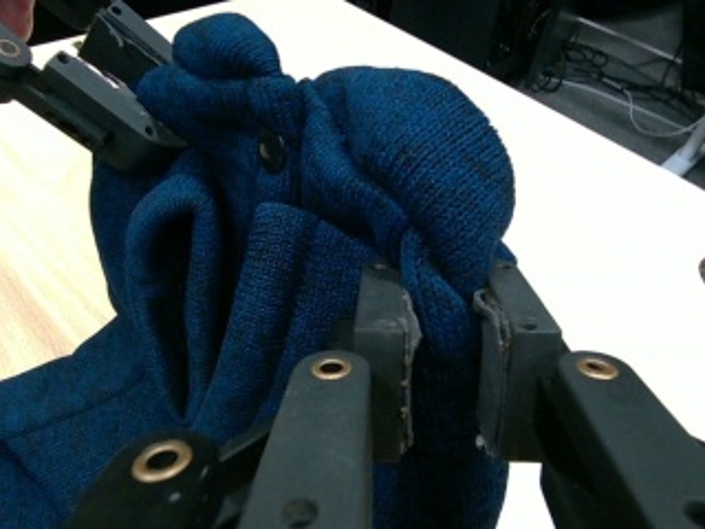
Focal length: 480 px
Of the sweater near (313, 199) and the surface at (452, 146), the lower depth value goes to the surface at (452, 146).
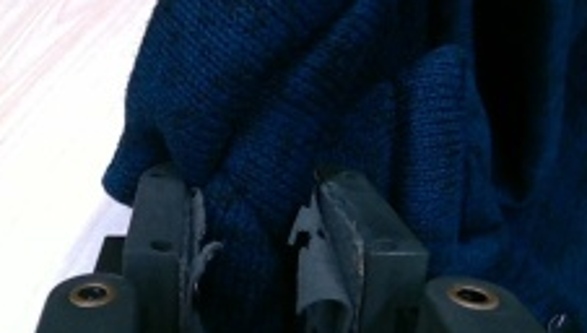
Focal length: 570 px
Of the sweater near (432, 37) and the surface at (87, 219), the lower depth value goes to the sweater near (432, 37).
